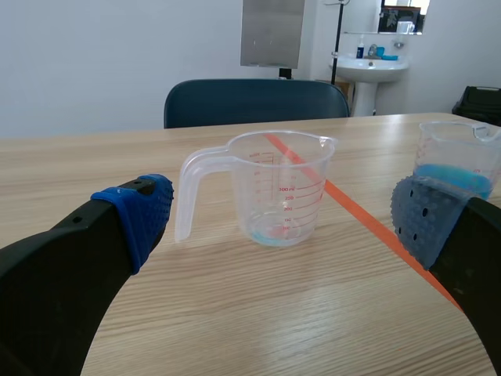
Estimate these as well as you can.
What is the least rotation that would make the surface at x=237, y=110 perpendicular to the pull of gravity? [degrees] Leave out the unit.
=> 66
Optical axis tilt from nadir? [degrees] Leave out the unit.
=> 63
